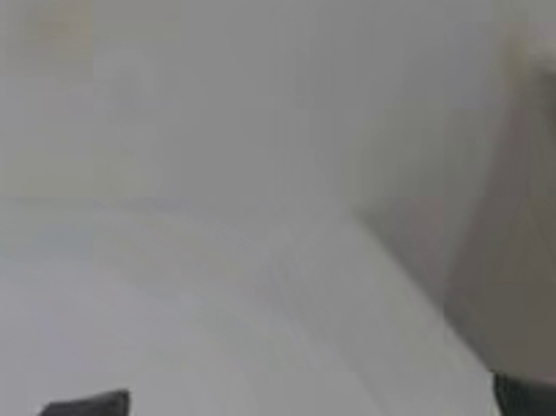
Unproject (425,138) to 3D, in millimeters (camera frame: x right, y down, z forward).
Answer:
(126, -60, 770)

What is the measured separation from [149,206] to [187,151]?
54 millimetres

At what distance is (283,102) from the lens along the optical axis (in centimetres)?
73.4

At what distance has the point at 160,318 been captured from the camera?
49.2 cm

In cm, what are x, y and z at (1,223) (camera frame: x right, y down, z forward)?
(-20.0, 1.1, 65.1)

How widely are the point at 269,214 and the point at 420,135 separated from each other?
5.74 inches

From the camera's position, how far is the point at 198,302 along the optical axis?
50.3cm

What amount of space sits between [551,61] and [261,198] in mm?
270

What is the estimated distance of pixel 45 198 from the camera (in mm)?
710

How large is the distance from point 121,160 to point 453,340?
308 millimetres

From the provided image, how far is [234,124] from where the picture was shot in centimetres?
73.0

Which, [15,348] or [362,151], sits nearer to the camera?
[15,348]

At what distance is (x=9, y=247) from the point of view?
605 millimetres

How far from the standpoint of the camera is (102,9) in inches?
26.90

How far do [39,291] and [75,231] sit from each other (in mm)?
156

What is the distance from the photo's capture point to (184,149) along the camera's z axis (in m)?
0.726

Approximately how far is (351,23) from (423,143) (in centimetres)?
12.1

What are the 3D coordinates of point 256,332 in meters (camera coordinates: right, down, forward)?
(-0.012, 0.065, 0.475)

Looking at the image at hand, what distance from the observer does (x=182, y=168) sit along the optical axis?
2.394 feet
